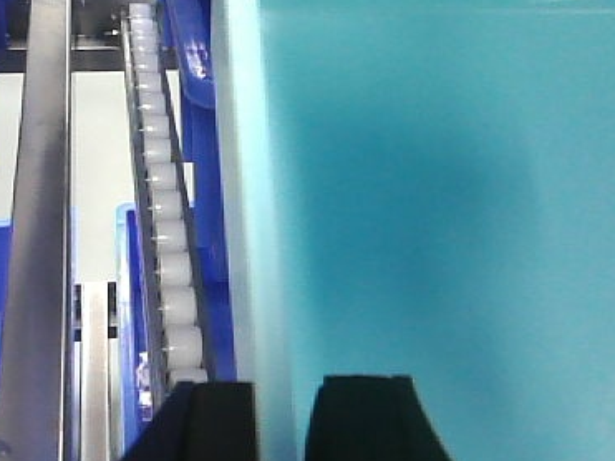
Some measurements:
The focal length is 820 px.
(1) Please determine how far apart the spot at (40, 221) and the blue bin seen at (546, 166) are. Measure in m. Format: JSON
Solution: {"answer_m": 0.414}
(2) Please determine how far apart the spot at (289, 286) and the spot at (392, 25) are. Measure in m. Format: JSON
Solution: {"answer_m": 0.078}
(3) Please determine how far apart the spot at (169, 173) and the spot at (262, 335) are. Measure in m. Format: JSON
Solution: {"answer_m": 0.551}
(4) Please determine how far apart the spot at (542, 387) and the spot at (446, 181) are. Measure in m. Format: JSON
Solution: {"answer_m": 0.058}
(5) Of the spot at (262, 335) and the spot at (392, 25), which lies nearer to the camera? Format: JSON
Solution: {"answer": "spot at (262, 335)"}
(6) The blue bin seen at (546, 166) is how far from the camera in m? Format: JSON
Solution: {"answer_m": 0.218}
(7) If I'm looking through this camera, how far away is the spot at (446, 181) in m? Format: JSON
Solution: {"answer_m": 0.220}
